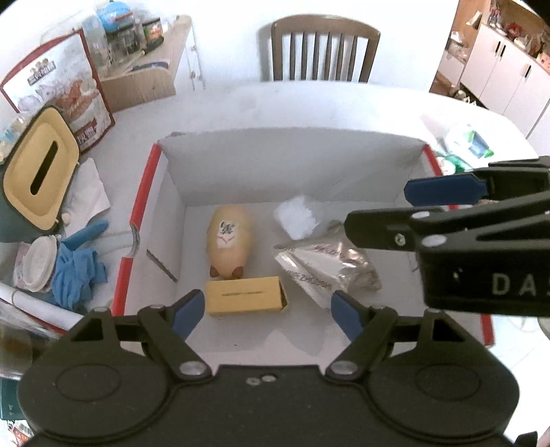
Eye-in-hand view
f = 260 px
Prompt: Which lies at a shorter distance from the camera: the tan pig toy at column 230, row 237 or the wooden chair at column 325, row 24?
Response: the tan pig toy

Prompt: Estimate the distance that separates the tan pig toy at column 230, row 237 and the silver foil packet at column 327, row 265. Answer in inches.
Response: 3.4in

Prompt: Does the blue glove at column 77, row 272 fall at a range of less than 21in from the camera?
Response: yes

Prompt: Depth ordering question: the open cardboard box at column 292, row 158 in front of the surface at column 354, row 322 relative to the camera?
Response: no

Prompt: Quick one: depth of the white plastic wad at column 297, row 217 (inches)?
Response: 9.8in

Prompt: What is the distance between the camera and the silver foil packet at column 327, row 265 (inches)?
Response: 8.4in

